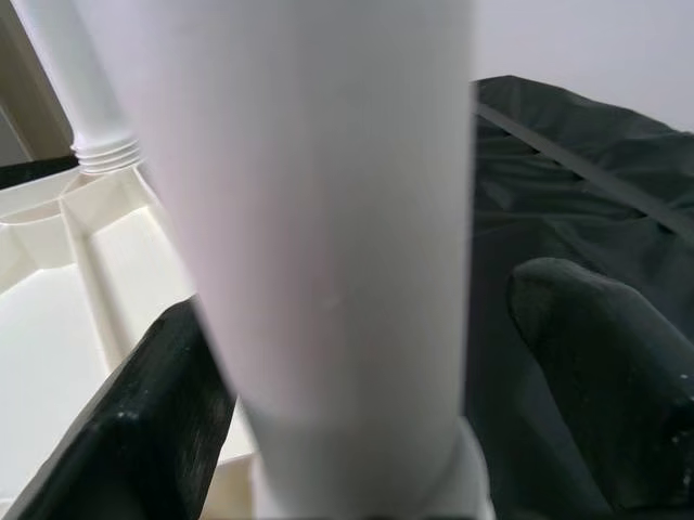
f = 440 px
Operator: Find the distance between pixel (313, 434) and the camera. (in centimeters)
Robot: Depth: 6.5 centimeters.
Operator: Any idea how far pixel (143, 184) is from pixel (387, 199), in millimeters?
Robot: I get 331 millimeters.
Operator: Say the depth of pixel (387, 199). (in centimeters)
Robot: Close to 5.3 centimeters.
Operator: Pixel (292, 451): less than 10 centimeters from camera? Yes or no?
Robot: Yes
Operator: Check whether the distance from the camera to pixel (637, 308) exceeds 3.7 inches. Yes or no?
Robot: No
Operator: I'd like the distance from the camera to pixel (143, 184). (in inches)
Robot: 13.3 inches from the camera.
